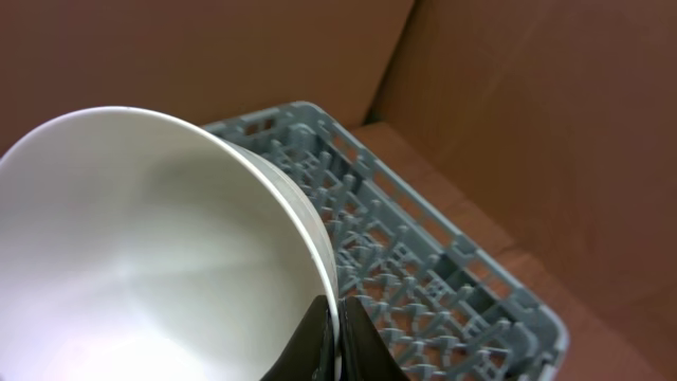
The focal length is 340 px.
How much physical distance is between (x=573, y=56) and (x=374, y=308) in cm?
44.9

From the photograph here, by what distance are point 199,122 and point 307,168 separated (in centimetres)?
18.0

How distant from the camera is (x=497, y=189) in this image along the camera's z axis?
62.6 cm

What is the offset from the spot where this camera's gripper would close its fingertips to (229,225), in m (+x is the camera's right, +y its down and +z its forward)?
(-0.044, -0.020, 0.047)

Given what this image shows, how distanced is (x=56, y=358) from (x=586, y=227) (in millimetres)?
642

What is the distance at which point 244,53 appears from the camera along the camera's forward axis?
447 mm

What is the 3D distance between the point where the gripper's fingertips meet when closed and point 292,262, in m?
0.043

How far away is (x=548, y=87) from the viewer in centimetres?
51.8

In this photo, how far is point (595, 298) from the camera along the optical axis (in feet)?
1.806

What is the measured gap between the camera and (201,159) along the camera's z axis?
0.427 feet

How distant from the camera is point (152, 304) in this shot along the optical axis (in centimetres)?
14.0

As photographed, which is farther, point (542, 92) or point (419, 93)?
point (419, 93)

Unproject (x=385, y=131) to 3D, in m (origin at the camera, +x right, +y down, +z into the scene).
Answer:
(0.109, -0.124, 0.744)

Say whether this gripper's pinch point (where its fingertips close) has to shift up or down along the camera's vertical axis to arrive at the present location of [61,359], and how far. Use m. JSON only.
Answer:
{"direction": "down", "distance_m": 0.024}

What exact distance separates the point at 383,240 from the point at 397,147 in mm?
262

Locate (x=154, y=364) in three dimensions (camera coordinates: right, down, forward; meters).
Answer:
(-0.071, 0.069, 0.134)

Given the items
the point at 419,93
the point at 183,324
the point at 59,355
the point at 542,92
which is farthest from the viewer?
the point at 419,93

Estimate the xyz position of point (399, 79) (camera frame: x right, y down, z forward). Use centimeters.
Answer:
(13.0, -22.2, 69.9)

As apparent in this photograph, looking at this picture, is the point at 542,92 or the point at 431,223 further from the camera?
the point at 542,92

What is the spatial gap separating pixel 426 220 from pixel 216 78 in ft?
1.125

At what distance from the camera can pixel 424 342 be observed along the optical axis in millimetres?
420

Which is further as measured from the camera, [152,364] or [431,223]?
[431,223]

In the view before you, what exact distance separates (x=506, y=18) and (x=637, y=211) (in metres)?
0.342

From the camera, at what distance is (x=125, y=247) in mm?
137

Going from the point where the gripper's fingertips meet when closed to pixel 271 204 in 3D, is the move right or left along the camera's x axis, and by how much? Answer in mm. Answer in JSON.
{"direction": "left", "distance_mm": 24}

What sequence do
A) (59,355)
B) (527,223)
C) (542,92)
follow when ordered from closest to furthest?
1. (59,355)
2. (542,92)
3. (527,223)

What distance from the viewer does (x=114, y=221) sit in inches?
5.23
